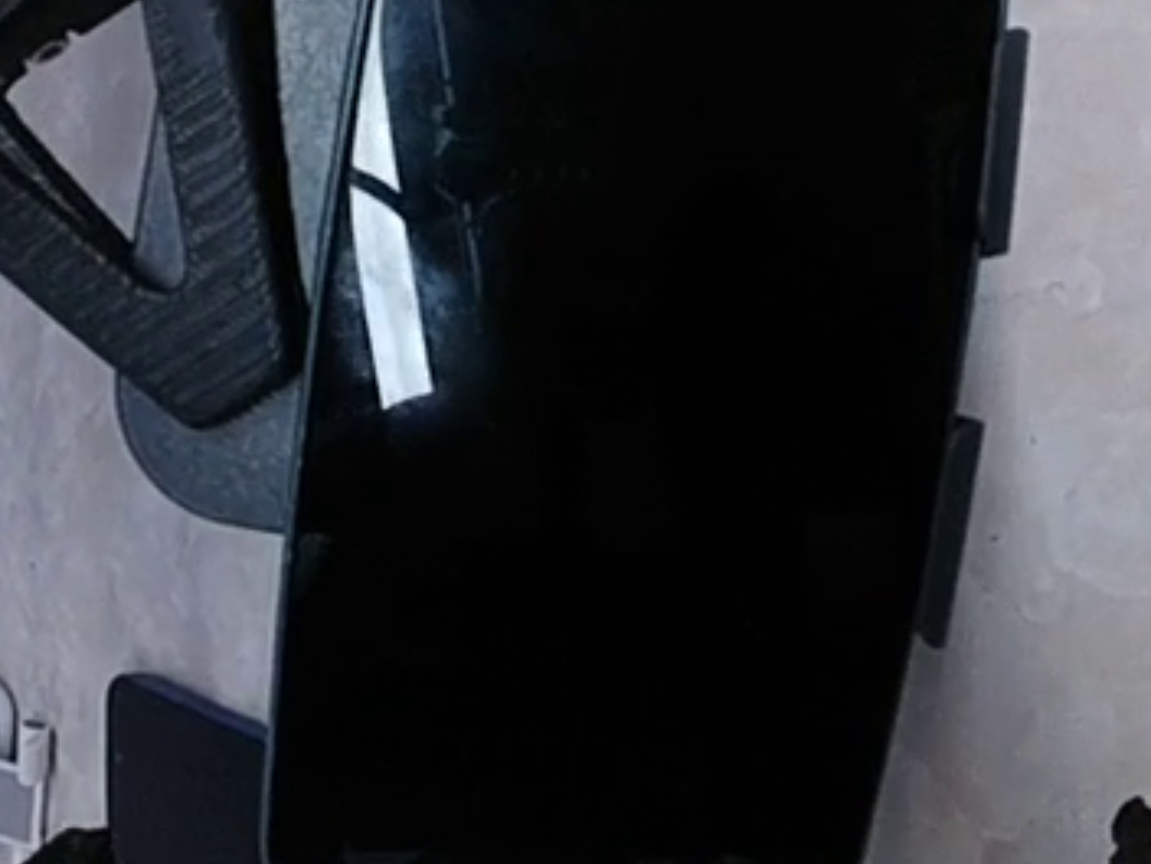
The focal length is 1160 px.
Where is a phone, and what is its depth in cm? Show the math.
Location: (655, 224)
Edge pixels: (315, 301), (954, 402)
Size in pixels = √((954 - 315)² + (402 - 301)²) = 647 px
Physical size ≈ 6.9 cm
Depth = focal length × physical size / size in pixels = 1160 × 6.9 / 647 = 12.4 cm
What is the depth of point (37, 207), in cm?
11.6
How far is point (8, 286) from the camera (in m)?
0.414
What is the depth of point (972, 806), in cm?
18.9
